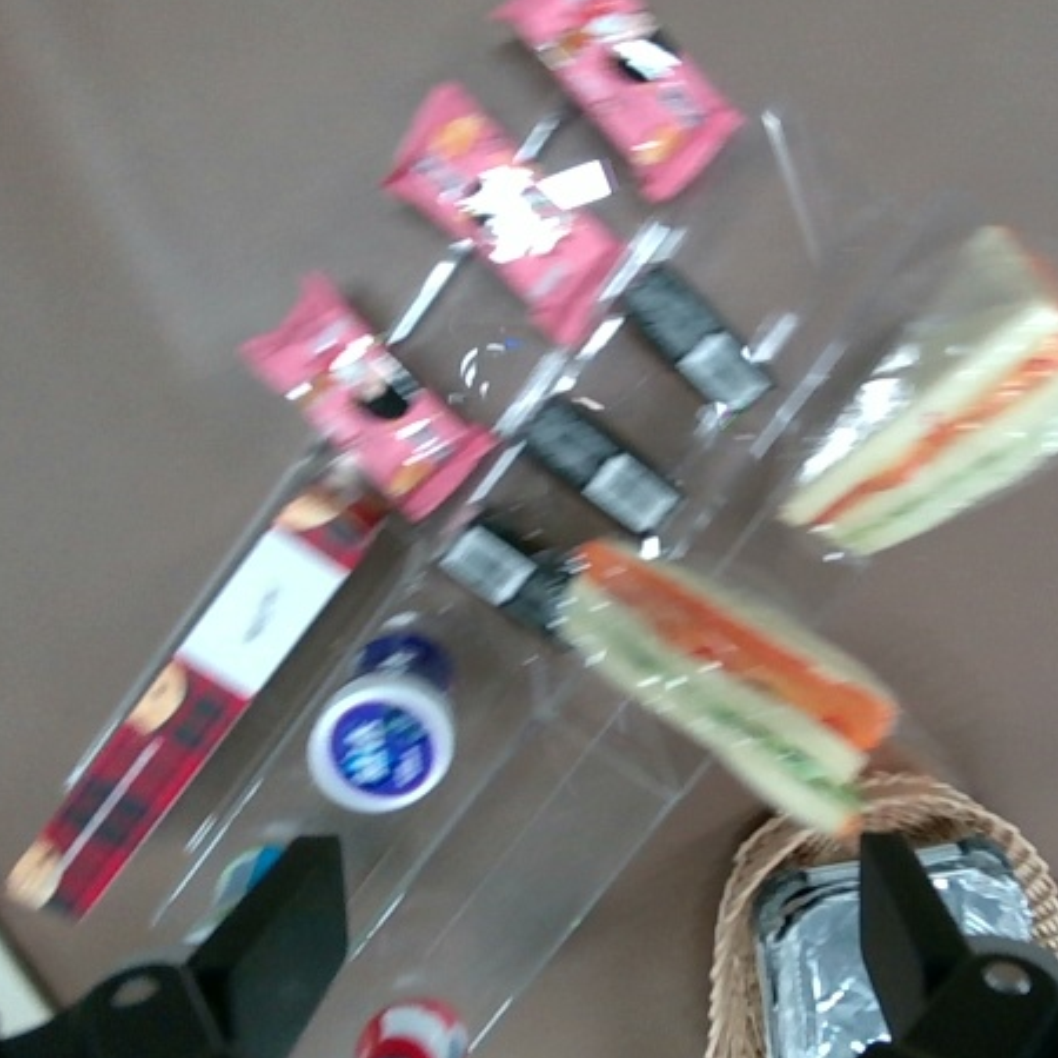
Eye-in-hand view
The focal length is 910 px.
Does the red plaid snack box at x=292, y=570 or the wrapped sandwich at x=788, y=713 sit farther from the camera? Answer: red plaid snack box
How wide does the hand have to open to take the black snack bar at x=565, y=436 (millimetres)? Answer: 27
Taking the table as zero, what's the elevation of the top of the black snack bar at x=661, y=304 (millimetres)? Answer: 144
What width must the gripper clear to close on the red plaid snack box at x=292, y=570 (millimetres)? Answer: 40
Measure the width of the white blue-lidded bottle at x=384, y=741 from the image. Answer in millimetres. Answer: 54
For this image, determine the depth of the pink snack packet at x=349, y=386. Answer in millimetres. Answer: 447
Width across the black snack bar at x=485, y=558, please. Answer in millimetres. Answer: 28
